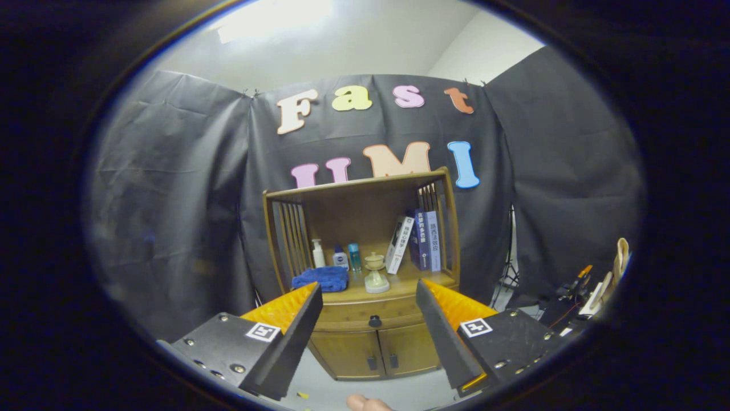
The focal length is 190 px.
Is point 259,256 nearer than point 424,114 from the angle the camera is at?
Yes

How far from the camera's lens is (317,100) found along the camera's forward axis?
2.873 feet

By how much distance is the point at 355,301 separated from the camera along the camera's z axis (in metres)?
0.488

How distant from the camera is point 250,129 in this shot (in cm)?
81.3

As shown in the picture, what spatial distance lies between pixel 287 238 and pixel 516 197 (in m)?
1.332

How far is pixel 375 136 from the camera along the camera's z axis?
898mm

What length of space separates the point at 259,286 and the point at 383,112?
1.271 meters

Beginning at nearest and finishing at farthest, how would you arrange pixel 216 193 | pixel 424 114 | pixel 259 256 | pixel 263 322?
pixel 263 322 < pixel 216 193 < pixel 259 256 < pixel 424 114

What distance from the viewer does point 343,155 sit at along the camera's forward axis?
0.888 m

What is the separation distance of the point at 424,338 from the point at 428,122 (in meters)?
1.177

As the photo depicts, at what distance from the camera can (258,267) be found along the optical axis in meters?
0.792

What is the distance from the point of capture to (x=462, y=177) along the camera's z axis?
918 mm

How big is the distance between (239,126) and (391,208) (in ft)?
3.319

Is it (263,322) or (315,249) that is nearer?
(263,322)

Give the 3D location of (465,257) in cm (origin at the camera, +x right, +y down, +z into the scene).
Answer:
(53.6, 28.0, 91.4)

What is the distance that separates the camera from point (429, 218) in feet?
2.087

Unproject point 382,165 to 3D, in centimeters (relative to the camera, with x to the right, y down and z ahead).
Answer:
(6.9, -27.1, 89.7)

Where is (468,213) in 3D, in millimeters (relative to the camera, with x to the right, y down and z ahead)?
(543, 1, 913)

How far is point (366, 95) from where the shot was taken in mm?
894

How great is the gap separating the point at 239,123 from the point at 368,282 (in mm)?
1147

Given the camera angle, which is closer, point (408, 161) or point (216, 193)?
point (216, 193)

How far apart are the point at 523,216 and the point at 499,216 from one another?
215mm

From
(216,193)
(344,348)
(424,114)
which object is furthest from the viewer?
(424,114)
